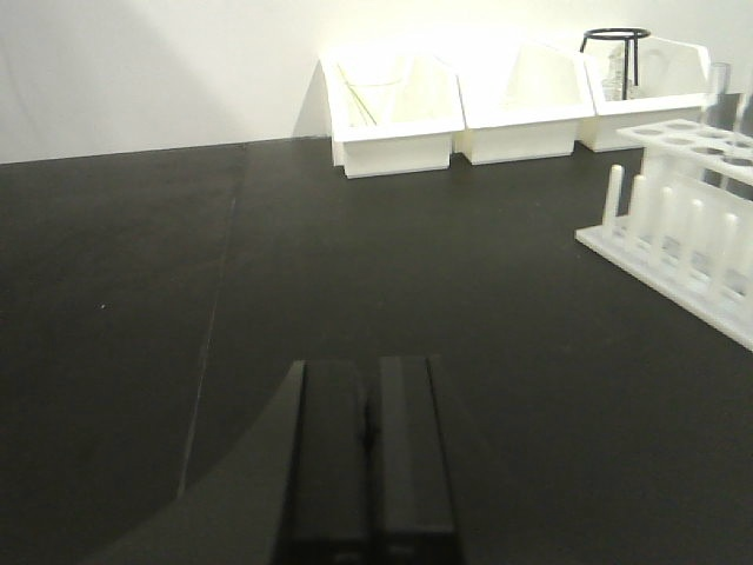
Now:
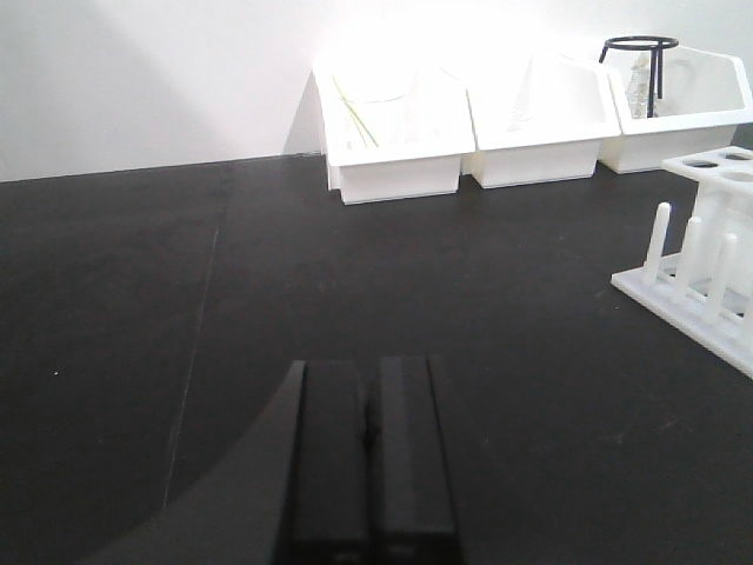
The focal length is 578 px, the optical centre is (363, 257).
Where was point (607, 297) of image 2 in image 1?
[571, 249]
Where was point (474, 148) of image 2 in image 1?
[464, 127]
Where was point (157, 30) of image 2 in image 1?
[179, 22]
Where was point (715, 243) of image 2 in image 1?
[660, 199]
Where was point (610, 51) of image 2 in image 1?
[589, 41]
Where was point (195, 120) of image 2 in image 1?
[213, 105]
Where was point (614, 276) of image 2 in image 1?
[578, 231]
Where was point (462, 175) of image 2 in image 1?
[454, 153]
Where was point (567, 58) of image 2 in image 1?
[551, 48]
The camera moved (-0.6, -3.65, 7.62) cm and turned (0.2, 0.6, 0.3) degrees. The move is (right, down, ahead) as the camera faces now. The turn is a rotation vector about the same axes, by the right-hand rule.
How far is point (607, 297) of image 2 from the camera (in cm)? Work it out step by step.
Match in image 1: (571, 249)
Lens distortion: small
With the camera's turn undone = (571, 249) rotated by (-0.2, -0.6, -0.3) degrees = (564, 250)
Disparity in y = 250 - 297 = -47 px
Pixels from centre = 250 - 257 = -7 px
Depth = (focal length * move down - pixels from centre * move ahead) / disparity = (578 * (-3.65) - (-7) * 7.62) / (-47) = (-2109.7 - (-53.34)) / (-47) = -2056.36 / (-47) = 43.8 cm
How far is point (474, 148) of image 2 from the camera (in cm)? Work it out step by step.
Match in image 1: (464, 127)
Lens distortion: small
With the camera's turn undone = (464, 127) rotated by (-0.2, -0.6, -0.3) degrees = (457, 129)
Disparity in y = 129 - 148 = -19 px
Pixels from centre = 129 - 257 = -128 px
Depth = (focal length * move down - pixels from centre * move ahead) / disparity = (578 * (-3.65) - (-128) * 7.62) / (-19) = (-2109.7 - (-975.36)) / (-19) = -1134.34 / (-19) = 59.7 cm
